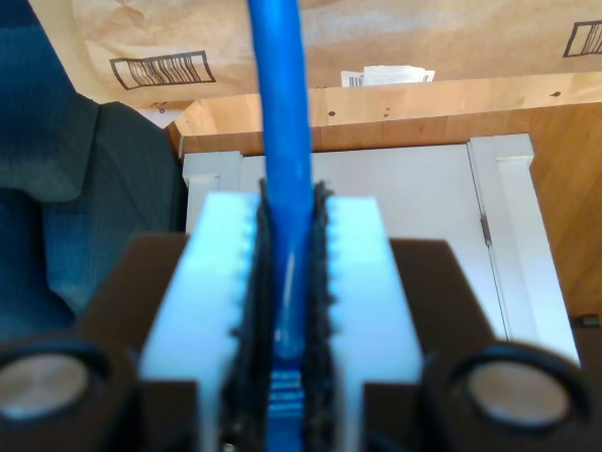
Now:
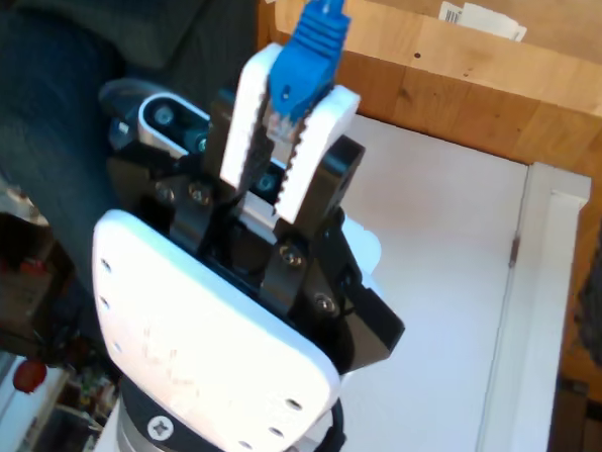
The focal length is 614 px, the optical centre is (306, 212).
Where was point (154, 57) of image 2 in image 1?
[67, 189]
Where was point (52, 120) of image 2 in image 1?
out of view
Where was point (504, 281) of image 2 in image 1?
[487, 263]
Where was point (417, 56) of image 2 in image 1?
[332, 114]
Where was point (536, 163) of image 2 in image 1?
[472, 138]
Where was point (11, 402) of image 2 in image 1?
out of view
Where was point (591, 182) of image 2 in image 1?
[529, 137]
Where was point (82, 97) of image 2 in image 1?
[7, 259]
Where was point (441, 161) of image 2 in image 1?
[384, 168]
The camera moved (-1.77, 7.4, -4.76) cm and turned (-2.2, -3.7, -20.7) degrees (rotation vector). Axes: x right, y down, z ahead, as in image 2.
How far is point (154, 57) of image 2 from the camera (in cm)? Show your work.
Same point in image 1: (67, 189)
Lens distortion: small
Corrected for the turn = (67, 189) rotated by (2.2, 3.7, 20.7) degrees = (137, 92)
Disparity in y = 92 - 57 = 35 px
Pixels from centre = 92 - 212 = -120 px
Depth = (focal length · move down - pixels from centre · move ahead) / disparity = (614 · 7.4 - (-120) · (-4.76)) / 35 = (4543.6 - 571.2) / 35 = 3972.4 / 35 = 113.5 cm
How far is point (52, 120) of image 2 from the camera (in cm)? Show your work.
Same point in image 1: out of view, so can't triangulate
Estimated depth ≈ 103.2 cm
